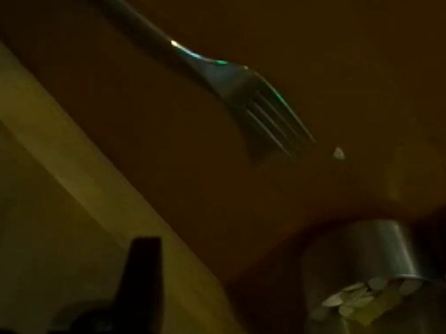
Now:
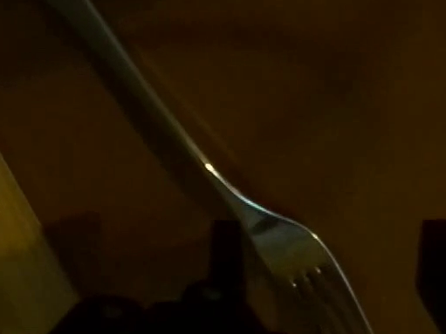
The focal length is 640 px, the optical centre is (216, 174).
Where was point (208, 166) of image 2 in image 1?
[172, 42]
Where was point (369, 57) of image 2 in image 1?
out of view
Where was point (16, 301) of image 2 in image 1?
[64, 158]
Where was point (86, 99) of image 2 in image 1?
[75, 11]
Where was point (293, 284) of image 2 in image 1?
[246, 108]
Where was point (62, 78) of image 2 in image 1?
[54, 0]
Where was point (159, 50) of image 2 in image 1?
out of view
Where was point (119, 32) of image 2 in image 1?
out of view
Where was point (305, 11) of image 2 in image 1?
out of view
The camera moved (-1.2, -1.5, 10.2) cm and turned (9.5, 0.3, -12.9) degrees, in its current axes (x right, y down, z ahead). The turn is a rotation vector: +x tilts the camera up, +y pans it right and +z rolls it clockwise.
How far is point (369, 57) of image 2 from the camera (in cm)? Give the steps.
Same point in image 1: out of view, so can't triangulate
Estimated depth ~ 19.1 cm
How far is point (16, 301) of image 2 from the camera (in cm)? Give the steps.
Same point in image 1: (64, 158)
Lens distortion: small
With the camera's turn undone = (64, 158) rotated by (-9.5, -0.3, 12.9) degrees = (55, 229)
Shift in y = 229 - 301 = -72 px
Pixels from centre = 229 - 174 = 55 px
Depth = (focal length * move down - pixels from centre * move ahead) / shift = (640 * (-1.5) - 55 * 10.2) / (-72) = (-960 - 561) / (-72) = -1521 / (-72) = 21.1 cm
